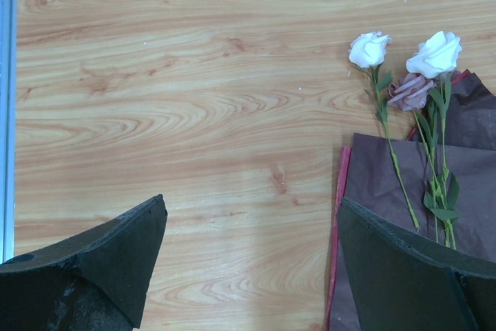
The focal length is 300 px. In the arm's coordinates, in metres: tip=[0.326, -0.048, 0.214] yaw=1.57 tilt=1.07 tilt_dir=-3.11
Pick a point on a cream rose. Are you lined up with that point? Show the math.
Cream rose: pixel (434, 61)
Going straight down, the gripper lands at: (259, 214)
Gap right in the image ≈ 0.178 m
Gap up in the image ≈ 0.153 m
Image right, in the arm's axes = (cos(yaw), sin(yaw)) = (cos(1.57), sin(1.57)) = (0.001, 1.000)
Image up, in the arm's axes = (-sin(yaw), cos(yaw)) = (-1.000, 0.001)
Move = gap right × image right + gap up × image up = 0.178 × (0.001, 1.000) + 0.153 × (-1.000, 0.001) = (-0.153, 0.178) m
Goal = tip + move = (0.326, -0.048) + (-0.153, 0.178) = (0.173, 0.130) m
Length of the move = √((-0.153)² + 0.178²) = 0.235 m
Lined up (within 0.02 m)? 0.235 ≥ 0.02, so no
